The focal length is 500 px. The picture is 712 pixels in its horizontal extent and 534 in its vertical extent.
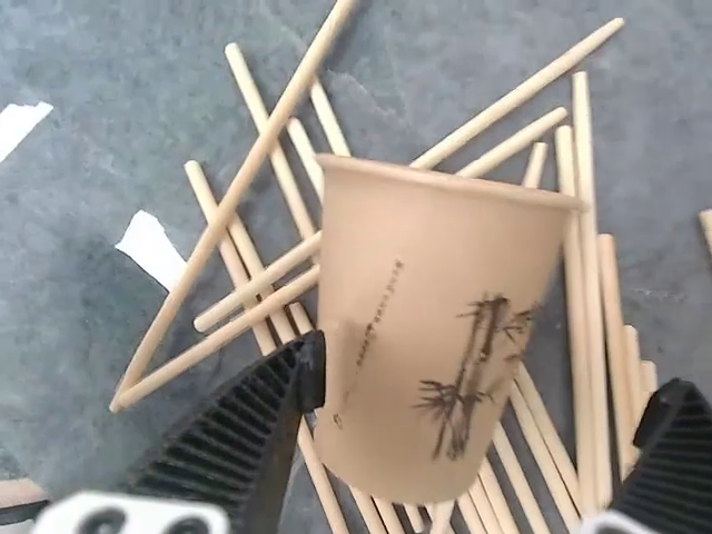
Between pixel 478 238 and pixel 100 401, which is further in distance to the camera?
pixel 100 401

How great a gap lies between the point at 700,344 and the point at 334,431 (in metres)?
0.143

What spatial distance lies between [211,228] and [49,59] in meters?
0.097

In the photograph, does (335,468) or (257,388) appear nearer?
(257,388)

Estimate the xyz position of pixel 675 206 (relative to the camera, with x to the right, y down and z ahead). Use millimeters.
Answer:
(121, -20, 189)

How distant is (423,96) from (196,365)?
0.139 meters

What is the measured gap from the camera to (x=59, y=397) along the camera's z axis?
20.8 cm

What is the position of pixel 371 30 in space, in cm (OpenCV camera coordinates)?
(0.8, -8.9, 19.5)

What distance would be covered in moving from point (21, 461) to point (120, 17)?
186 mm

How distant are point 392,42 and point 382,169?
99 mm

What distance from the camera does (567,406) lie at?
19.4 cm

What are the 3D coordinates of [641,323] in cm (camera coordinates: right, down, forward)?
(11.0, 2.4, 19.1)

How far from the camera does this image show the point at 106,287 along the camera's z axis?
205mm

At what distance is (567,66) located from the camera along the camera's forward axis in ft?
0.620

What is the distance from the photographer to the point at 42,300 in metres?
0.207

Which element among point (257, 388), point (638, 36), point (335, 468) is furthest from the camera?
point (638, 36)

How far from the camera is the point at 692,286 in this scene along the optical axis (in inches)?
7.46

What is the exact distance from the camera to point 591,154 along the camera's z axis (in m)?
0.190

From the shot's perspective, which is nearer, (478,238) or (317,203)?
(478,238)

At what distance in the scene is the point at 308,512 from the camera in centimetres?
20.2

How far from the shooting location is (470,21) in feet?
0.632

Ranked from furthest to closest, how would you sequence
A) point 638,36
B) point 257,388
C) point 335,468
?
point 638,36 → point 335,468 → point 257,388

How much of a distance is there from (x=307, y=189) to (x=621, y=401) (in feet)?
0.474
